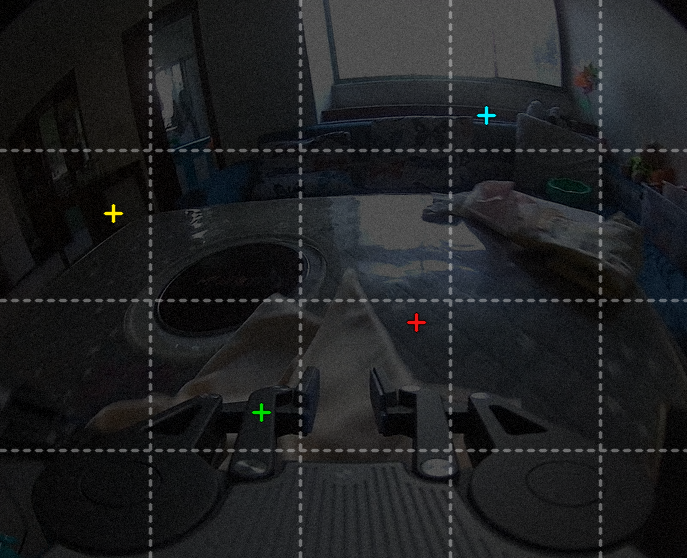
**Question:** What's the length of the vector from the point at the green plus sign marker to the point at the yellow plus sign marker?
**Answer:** 3629 mm

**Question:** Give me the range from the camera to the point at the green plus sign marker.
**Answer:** 80 mm

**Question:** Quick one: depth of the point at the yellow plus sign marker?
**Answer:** 2639 mm

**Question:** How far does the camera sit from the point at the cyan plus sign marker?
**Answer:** 1932 mm

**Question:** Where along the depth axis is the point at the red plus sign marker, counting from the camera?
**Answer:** 326 mm

